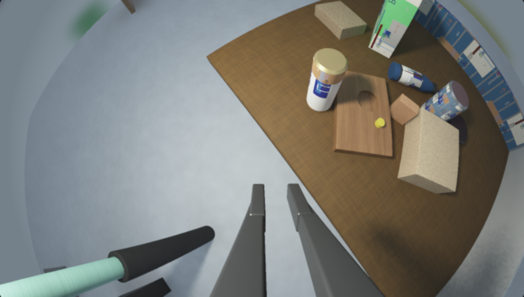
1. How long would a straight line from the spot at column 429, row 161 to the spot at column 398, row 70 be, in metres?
0.22
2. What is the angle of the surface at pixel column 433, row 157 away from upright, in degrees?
90
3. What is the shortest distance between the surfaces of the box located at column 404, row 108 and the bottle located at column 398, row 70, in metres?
0.07
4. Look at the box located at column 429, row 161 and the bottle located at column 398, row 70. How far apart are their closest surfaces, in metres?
0.09
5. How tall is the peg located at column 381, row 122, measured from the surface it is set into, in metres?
0.01
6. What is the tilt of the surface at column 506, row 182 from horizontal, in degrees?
90
